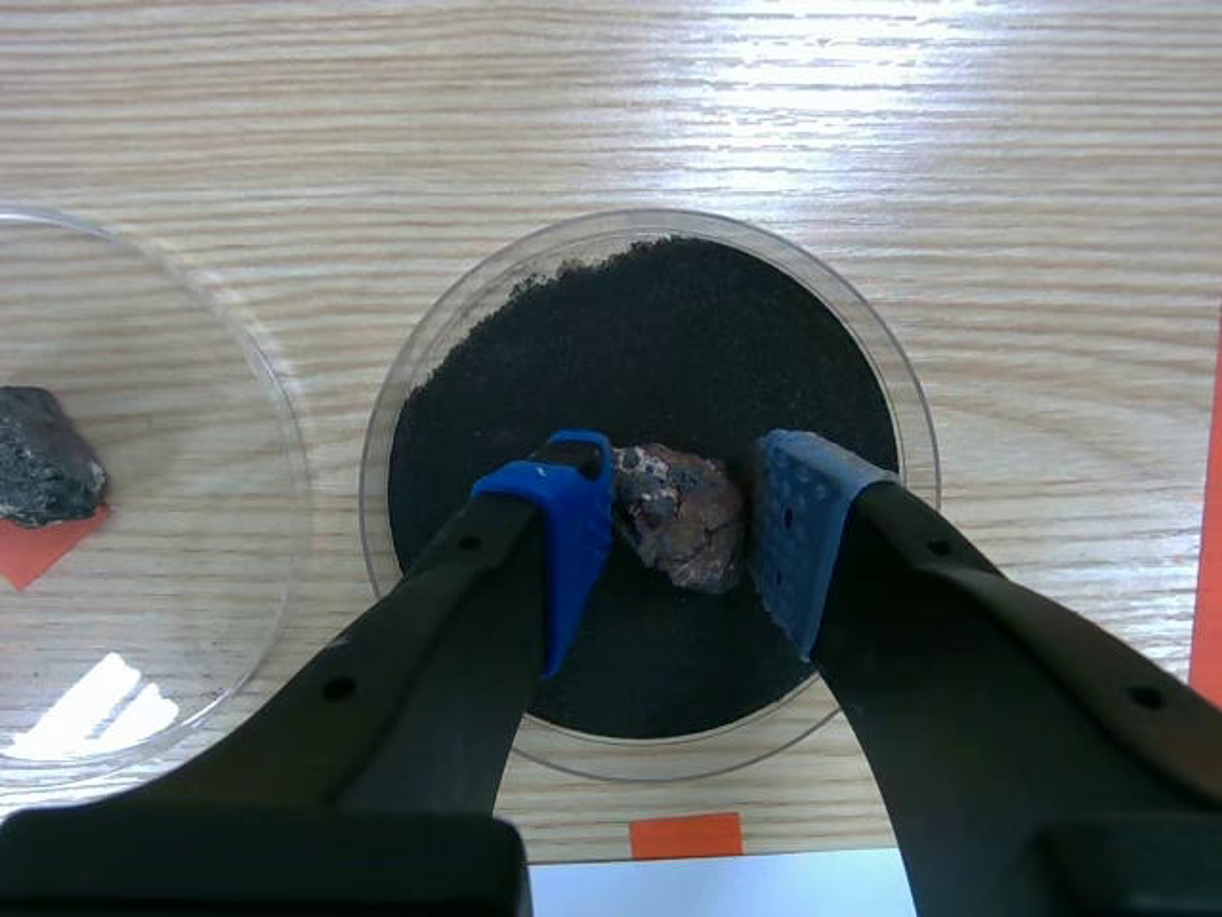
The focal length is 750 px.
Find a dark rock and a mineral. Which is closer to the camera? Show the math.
Dark rock: pixel (44, 461), depth ≈ 10.8 cm
Mineral: pixel (682, 518), depth ≈ 13.9 cm
Comparison: 10.8 < 13.9
Closer to the camera: dark rock
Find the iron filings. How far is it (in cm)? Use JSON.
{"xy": [632, 352], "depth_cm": 12.5}
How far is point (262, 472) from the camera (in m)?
0.127
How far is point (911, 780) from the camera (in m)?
0.101
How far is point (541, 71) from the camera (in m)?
0.122
